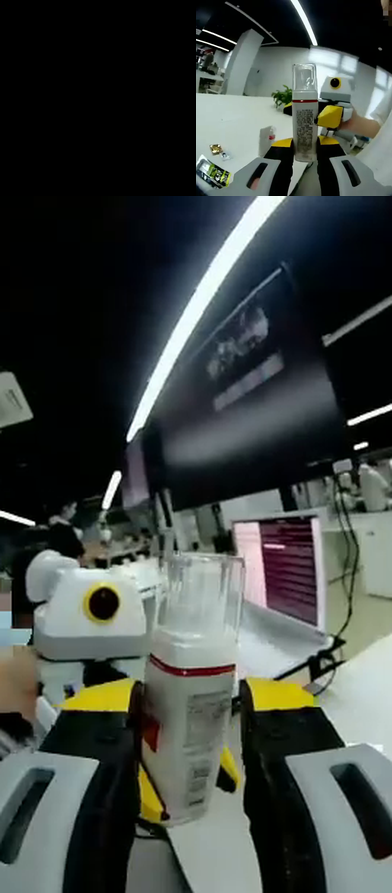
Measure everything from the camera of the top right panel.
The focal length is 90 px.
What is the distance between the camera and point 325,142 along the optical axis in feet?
0.270

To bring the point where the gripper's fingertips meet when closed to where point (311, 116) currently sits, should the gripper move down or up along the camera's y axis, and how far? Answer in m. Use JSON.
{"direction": "up", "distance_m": 0.030}

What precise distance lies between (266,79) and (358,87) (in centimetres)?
318.7

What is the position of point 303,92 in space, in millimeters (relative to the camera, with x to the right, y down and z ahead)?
(10, -5, 86)

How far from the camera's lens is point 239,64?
2.315 metres

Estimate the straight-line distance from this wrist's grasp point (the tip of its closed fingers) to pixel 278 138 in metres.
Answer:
0.497

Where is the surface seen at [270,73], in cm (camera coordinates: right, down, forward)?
(-90.0, -93.3, 311.9)

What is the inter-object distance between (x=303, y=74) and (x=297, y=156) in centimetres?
10.0

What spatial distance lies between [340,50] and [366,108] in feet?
6.534

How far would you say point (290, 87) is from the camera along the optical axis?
2810mm

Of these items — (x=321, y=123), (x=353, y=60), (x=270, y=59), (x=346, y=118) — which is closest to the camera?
(x=321, y=123)

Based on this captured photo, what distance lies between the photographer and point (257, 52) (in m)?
3.504

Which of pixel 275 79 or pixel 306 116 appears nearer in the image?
pixel 306 116

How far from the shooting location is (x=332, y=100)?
0.616 feet

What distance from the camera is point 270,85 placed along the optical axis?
309.6 centimetres

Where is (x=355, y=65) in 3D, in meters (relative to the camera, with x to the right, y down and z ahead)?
(1.877, -1.007, 2.034)

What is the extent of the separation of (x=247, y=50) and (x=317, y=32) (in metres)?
2.331

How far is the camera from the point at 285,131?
68.0 cm

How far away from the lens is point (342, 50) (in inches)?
86.13

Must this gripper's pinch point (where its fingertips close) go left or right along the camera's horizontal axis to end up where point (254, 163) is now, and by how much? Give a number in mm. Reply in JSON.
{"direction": "left", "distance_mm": 37}

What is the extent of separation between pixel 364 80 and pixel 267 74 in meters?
3.393

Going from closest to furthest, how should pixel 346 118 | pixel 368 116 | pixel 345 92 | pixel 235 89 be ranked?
1. pixel 346 118
2. pixel 345 92
3. pixel 368 116
4. pixel 235 89

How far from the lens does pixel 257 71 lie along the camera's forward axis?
11.082 feet

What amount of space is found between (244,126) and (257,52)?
4057 millimetres

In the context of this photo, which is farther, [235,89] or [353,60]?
[235,89]

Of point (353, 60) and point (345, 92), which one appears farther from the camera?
point (353, 60)

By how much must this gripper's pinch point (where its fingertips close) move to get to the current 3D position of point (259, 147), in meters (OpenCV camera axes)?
(-0.153, 0.161, 0.178)
